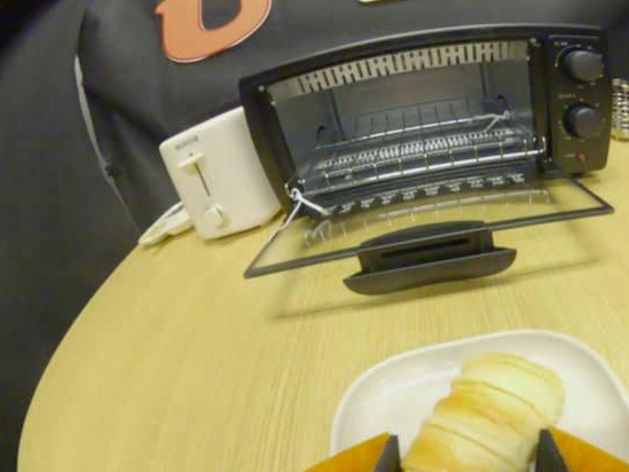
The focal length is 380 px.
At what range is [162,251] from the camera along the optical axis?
523 millimetres

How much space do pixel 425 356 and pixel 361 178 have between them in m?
0.246

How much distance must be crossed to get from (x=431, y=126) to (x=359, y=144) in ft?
0.336

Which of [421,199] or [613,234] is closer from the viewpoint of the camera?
[613,234]

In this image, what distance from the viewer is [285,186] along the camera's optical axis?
36.8cm

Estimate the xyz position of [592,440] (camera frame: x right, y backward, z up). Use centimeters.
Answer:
(11.0, -10.1, -9.9)

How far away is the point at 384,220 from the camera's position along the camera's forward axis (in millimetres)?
342

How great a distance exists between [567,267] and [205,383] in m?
0.265

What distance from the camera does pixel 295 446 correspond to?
0.552 ft

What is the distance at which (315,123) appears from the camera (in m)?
0.445

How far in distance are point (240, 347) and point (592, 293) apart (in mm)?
242

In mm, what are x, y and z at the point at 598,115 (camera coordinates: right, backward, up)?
(224, -242, 136)

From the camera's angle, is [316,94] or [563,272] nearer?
[563,272]

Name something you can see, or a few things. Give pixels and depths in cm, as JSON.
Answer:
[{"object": "black toaster oven", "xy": [427, 120], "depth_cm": 49.6}, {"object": "white plate", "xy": [611, 406], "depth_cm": 11.0}, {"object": "white toaster", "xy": [214, 174], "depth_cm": 41.0}]

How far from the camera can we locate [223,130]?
38.3 centimetres

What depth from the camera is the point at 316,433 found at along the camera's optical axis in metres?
0.170

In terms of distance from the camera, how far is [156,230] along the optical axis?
57.7cm

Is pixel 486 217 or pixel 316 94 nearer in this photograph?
pixel 486 217
